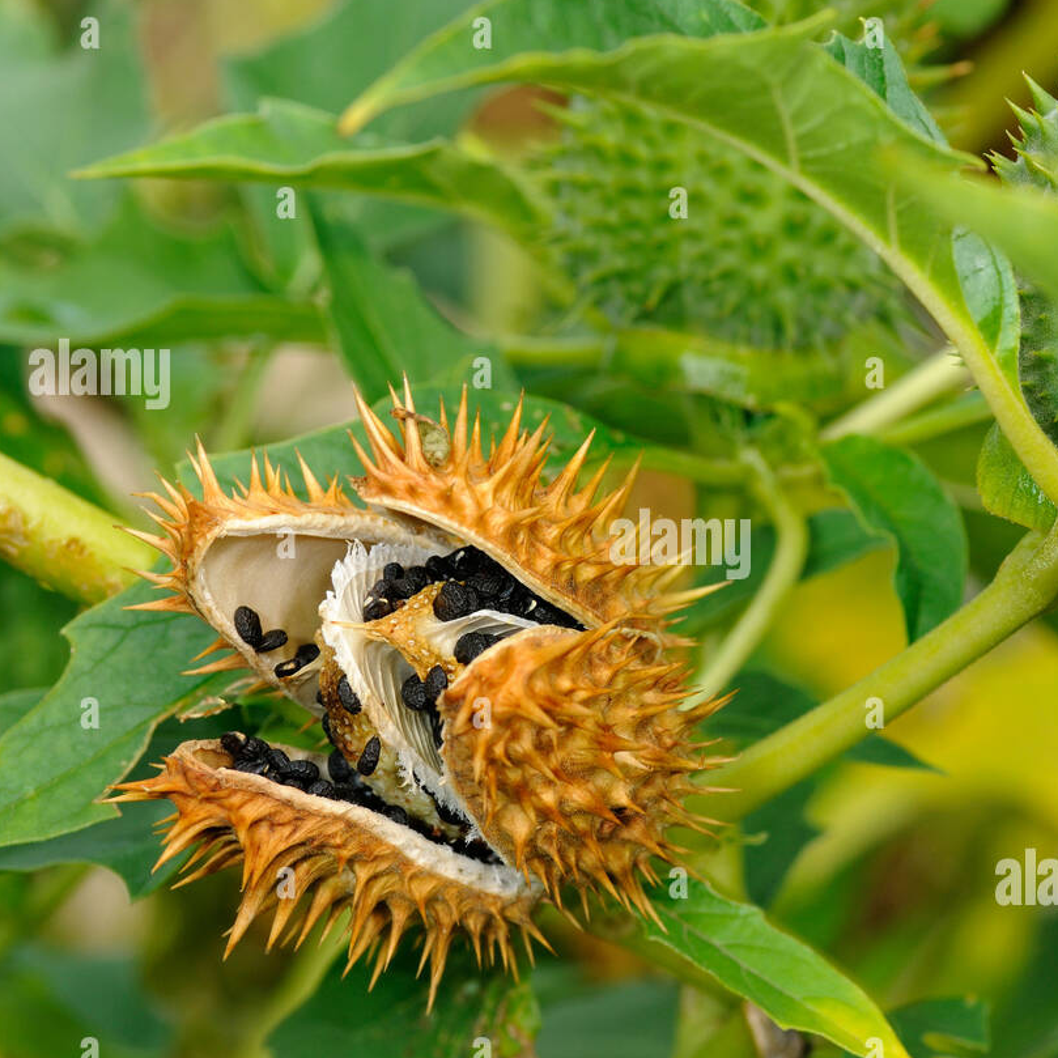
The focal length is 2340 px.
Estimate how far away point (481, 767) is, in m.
0.228
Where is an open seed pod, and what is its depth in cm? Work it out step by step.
Pixel: (432, 692)
Edge pixels: (198, 453), (646, 912)
Size in pixels = √((646 - 198)² + (912 - 453)²) = 641 px
True size ≈ 6.5 cm
Depth = focal length × true size / size in pixels = 2340 × 6.5 / 641 = 23.7 cm
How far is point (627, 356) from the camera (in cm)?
31.0
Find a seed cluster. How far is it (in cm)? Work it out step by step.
Pixel: (345, 789)
Edge pixels: (220, 738), (494, 854)
Size in pixels = √((494 - 220)² + (854 - 738)²) = 298 px
True size ≈ 3.0 cm
Depth = focal length × true size / size in pixels = 2340 × 3.0 / 298 = 23.6 cm
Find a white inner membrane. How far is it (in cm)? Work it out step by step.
Pixel: (391, 670)
Edge pixels: (357, 542), (474, 837)
Size in pixels = √((474 - 357)² + (837 - 542)²) = 317 px
True size ≈ 3.3 cm
Depth = focal length × true size / size in pixels = 2340 × 3.3 / 317 = 24.4 cm
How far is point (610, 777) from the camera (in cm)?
23.4
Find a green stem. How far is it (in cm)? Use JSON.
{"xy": [959, 633], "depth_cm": 24.9}
